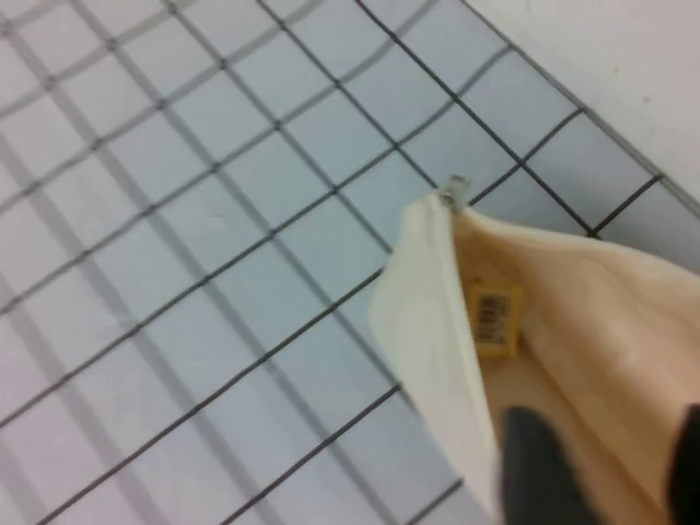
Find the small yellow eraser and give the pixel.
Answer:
(492, 317)

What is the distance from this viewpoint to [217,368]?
1.104ft

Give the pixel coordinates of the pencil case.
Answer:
(438, 328)

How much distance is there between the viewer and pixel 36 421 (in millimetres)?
345

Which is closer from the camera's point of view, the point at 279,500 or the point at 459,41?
the point at 279,500

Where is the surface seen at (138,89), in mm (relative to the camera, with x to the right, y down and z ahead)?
(-129, -115, 410)

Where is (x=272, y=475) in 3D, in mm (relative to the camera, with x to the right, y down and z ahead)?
(-36, 95, 320)

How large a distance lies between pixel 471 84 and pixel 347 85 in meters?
0.071

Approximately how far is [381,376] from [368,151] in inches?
5.02

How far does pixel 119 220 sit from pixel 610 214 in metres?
0.268

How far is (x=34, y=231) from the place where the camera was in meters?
0.376

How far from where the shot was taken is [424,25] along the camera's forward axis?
39.9 cm

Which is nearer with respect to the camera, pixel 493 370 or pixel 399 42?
pixel 493 370

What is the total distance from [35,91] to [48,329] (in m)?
0.156

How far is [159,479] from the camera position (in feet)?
1.079

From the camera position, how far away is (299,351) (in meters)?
0.339

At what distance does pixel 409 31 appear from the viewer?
39.7 centimetres

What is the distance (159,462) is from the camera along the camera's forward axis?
1.086 ft
